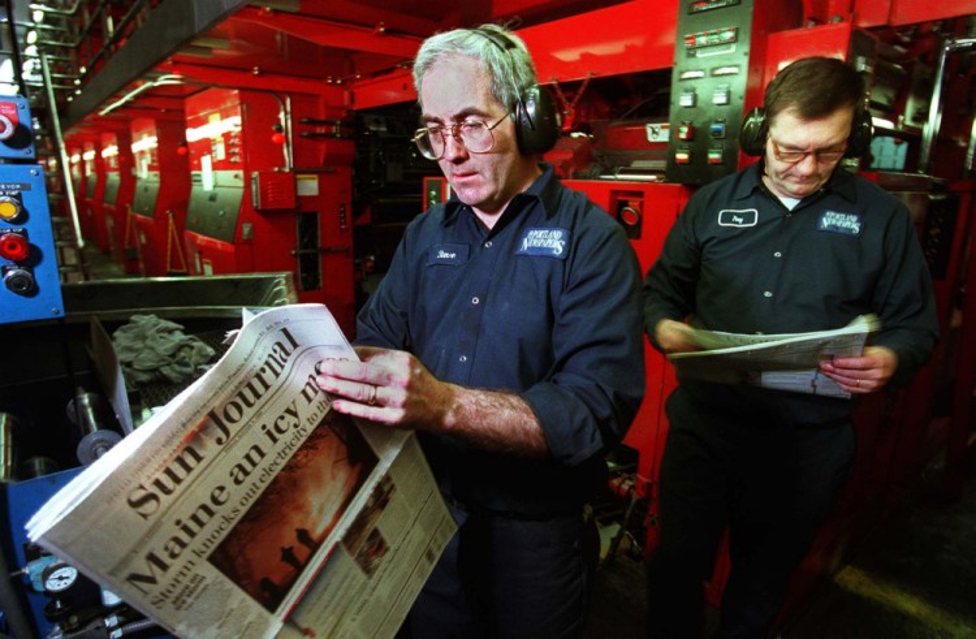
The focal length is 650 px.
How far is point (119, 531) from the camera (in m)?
0.603
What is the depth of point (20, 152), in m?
1.147
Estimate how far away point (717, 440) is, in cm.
141.3
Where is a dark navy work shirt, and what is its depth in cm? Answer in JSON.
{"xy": [521, 335], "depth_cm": 99.0}
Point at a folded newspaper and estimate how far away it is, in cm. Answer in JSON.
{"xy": [774, 357], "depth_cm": 115.5}
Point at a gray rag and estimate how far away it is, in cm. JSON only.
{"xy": [159, 352], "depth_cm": 146.4}
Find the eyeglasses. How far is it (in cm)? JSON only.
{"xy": [460, 133], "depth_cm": 101.1}
